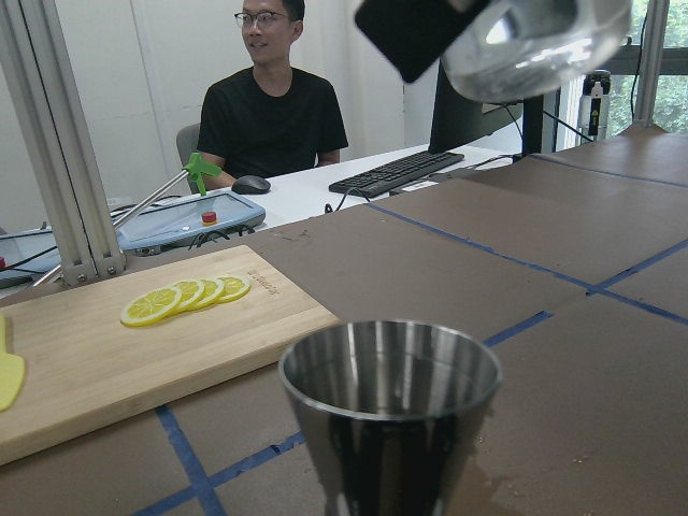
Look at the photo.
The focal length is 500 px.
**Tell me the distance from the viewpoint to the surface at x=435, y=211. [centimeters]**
approximately 74.6 cm

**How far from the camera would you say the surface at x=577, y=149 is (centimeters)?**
approximately 104.3 cm

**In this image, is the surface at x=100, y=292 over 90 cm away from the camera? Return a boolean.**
false

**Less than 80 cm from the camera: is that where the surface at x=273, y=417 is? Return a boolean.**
true

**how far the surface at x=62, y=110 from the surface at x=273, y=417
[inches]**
approximately 15.7 in

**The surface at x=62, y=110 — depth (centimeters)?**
approximately 52.0 cm

